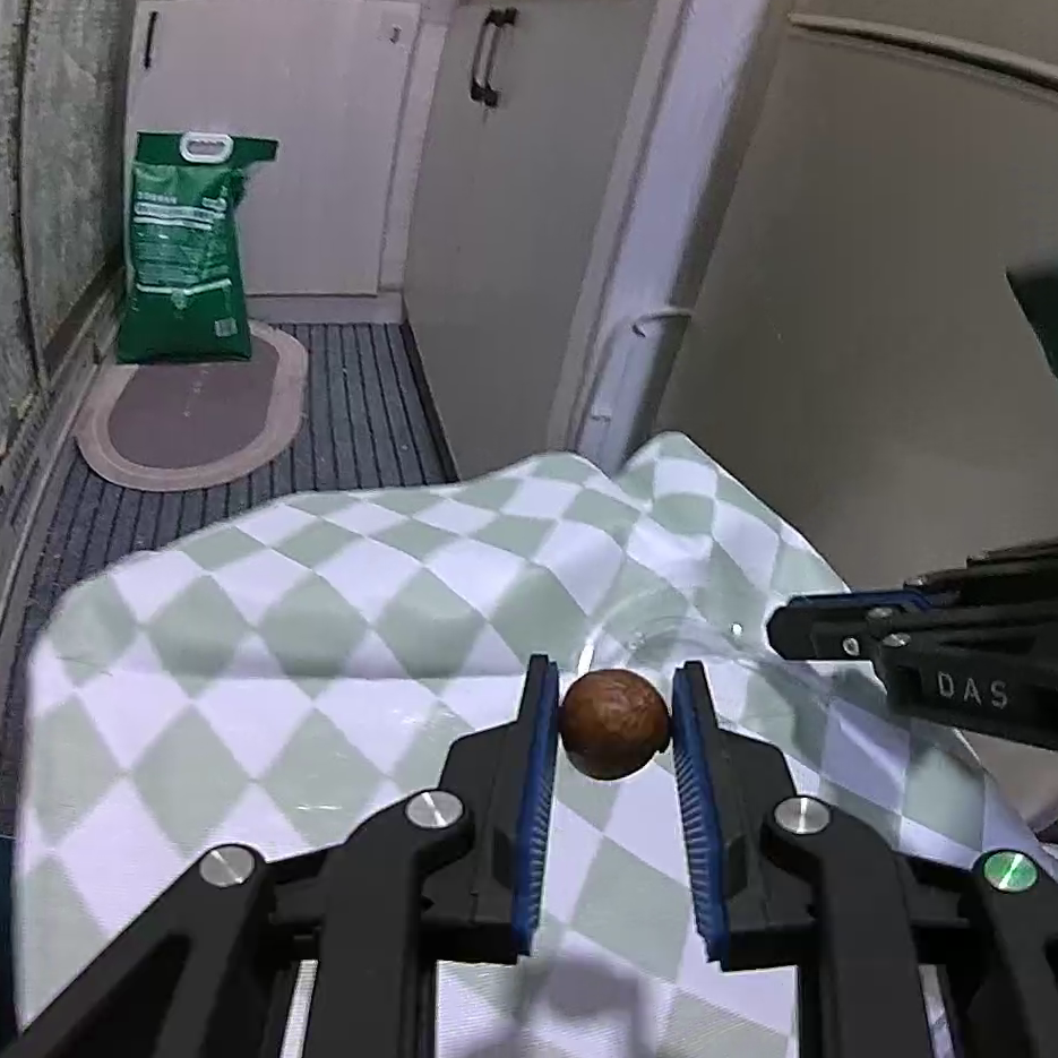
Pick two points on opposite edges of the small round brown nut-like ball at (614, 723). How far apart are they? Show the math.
True size ≈ 1.9 cm
Opposite edges: (614, 670), (614, 779)
Size in the image = 779 - 670 = 109 px
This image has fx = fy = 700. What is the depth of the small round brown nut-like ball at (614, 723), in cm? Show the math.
Distance = focal length × true size / size in the image = 700 × 1.9 / 109 = 12.2 cm
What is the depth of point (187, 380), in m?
1.021
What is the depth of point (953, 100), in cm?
27.1
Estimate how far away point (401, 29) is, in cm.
97.9
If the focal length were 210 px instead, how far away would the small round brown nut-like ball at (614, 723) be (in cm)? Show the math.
Distance = focal length × true size / size in the image = 210 × 1.9 / 109 = 3.7 cm
